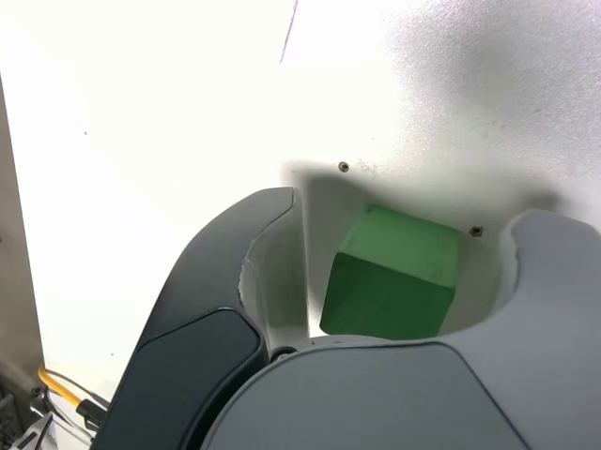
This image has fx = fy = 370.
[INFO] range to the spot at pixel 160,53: 16.2 centimetres
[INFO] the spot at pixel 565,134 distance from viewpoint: 11.8 centimetres
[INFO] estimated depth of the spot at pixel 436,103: 12.9 centimetres
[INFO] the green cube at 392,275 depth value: 11.9 centimetres
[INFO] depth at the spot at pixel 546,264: 7.5 centimetres
